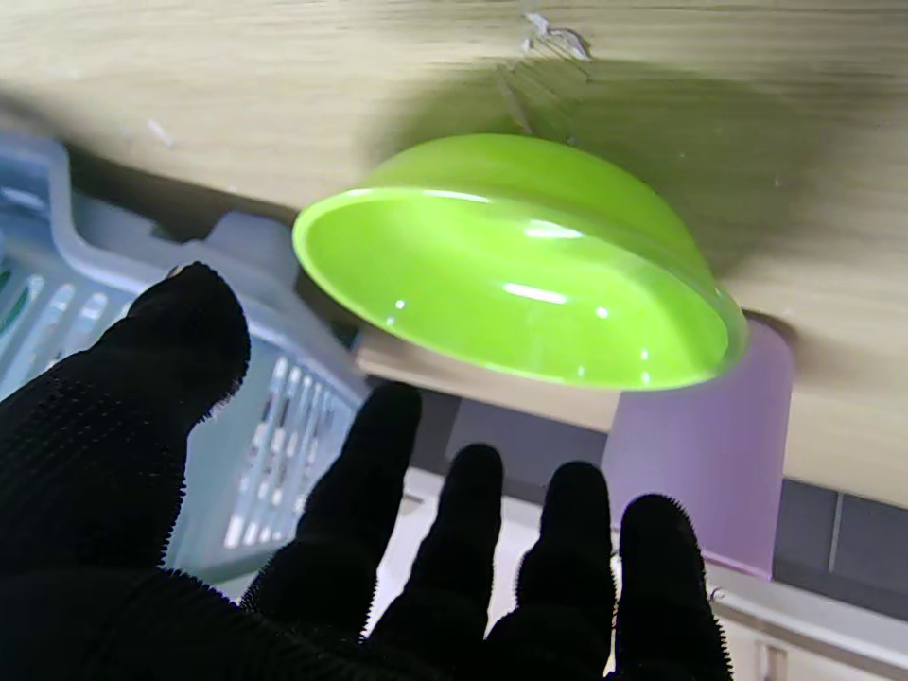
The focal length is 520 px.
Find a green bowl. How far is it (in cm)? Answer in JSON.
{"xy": [498, 249], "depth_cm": 22.3}
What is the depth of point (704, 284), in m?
0.12
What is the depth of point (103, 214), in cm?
28.6
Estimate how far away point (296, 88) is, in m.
0.18
